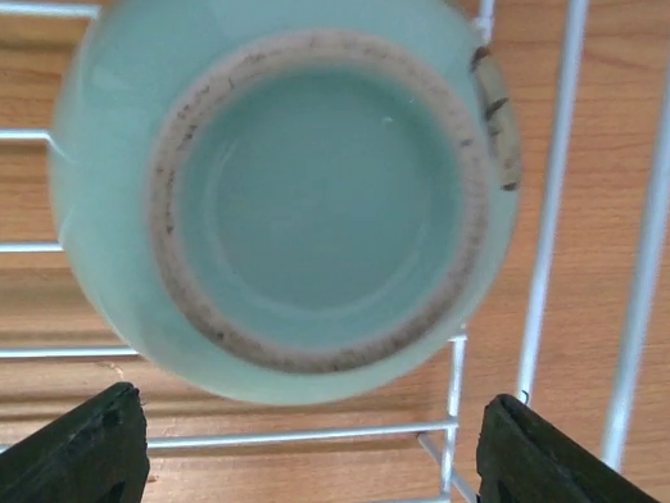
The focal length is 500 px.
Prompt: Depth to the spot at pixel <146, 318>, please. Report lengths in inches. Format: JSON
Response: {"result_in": 3.3}

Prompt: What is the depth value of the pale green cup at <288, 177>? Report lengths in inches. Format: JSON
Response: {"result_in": 3.1}

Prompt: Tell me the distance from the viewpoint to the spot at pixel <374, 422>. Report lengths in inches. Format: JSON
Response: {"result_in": 7.4}

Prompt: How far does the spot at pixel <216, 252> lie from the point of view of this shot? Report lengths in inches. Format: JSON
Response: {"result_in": 3.1}

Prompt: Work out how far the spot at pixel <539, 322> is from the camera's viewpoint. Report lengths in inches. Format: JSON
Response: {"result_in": 7.3}

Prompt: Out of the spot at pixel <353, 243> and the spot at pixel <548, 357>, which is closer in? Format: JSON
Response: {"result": "spot at pixel <353, 243>"}

